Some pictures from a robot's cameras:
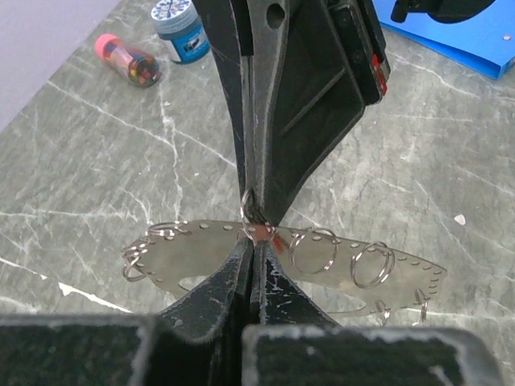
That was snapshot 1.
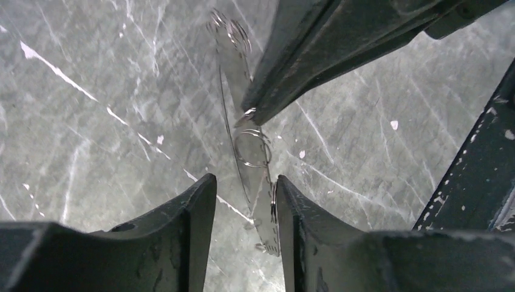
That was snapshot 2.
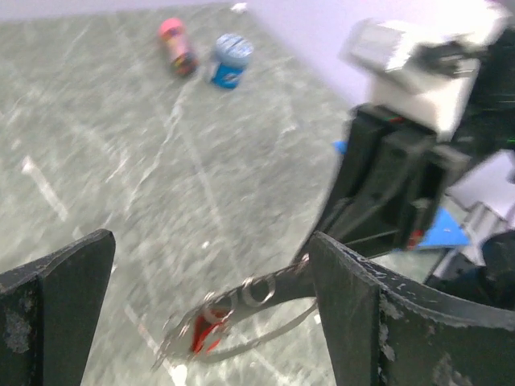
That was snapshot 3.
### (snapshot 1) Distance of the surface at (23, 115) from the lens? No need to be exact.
Roughly 62 cm

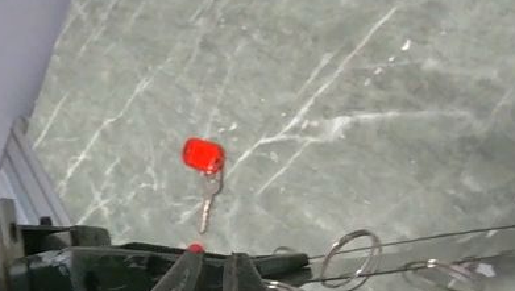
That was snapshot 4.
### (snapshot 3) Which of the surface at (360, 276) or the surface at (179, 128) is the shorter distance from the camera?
The surface at (360, 276)

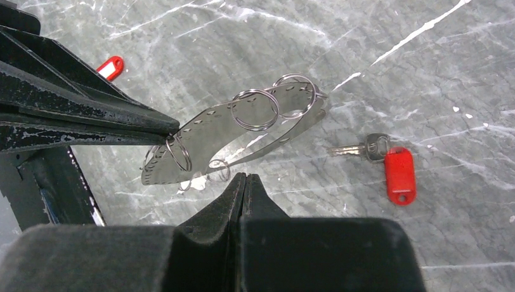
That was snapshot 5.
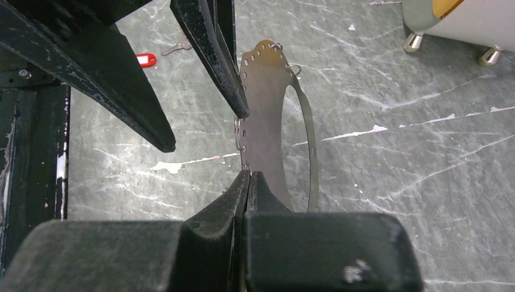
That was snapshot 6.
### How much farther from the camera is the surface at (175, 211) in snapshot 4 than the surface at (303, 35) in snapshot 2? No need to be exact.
38 cm

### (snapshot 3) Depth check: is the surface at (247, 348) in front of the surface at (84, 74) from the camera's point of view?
Yep

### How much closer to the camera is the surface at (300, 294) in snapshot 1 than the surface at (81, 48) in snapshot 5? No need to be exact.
24 cm

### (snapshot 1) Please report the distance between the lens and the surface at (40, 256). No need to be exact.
Roughly 45 cm

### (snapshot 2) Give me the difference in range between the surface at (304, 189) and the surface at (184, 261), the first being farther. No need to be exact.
Roughly 18 cm

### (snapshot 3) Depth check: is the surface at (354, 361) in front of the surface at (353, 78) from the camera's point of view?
Yep

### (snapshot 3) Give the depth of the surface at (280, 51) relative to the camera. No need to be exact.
Roughly 79 cm

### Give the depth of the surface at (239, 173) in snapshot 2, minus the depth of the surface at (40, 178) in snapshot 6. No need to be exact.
-6 cm

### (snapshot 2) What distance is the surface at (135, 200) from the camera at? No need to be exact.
Roughly 25 cm

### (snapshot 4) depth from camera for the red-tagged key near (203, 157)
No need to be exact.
Roughly 44 cm

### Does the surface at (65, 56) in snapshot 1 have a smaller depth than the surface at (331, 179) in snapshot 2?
Nope

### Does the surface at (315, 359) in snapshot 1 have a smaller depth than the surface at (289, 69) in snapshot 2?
Yep

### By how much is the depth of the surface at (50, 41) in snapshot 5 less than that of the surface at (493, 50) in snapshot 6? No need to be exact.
27 cm

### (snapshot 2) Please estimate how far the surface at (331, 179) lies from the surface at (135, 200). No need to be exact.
Roughly 19 cm

